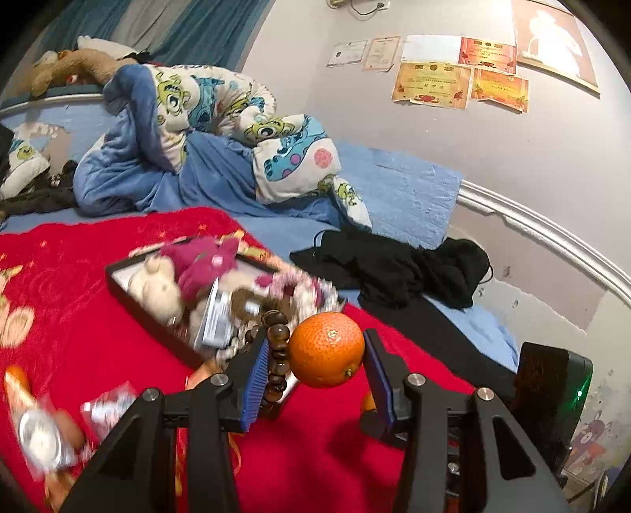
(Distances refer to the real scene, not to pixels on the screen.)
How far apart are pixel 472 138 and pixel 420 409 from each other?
3.273ft

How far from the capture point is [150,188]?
623 mm

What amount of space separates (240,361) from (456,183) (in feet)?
3.090

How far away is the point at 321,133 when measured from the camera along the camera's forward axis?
0.883 m

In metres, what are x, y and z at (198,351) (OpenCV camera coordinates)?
(-0.108, 0.075, 0.195)

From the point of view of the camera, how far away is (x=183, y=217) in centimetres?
59.5

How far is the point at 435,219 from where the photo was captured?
2.733ft

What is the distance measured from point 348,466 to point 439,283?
0.477 meters

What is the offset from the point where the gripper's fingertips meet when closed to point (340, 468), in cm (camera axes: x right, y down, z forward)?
(2.1, 13.6, 2.5)

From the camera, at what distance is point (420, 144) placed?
836 millimetres

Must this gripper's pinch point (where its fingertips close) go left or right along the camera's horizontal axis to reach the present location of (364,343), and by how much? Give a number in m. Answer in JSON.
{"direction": "right", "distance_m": 0.023}

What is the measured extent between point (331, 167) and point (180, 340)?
0.863m

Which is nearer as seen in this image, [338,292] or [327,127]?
[338,292]

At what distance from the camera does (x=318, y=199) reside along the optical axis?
993mm

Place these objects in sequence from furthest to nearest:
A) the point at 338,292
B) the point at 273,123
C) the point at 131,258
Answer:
1. the point at 273,123
2. the point at 338,292
3. the point at 131,258

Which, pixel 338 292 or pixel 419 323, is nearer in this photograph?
pixel 419 323

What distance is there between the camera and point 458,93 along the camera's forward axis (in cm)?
66.0

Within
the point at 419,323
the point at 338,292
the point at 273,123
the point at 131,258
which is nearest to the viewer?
the point at 131,258

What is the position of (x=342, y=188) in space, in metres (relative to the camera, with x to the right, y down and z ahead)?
(0.118, -0.357, 1.012)

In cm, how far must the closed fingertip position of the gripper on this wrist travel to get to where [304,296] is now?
11.3

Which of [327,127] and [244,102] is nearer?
[244,102]

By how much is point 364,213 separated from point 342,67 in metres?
0.956

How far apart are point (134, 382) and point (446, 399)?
256mm

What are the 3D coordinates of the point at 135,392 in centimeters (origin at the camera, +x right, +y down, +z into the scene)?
(-17.2, 11.7, 15.9)

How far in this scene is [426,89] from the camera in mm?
751

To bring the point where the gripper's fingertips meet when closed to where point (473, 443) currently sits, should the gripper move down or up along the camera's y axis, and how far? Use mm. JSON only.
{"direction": "down", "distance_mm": 19}

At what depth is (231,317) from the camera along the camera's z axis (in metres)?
0.226
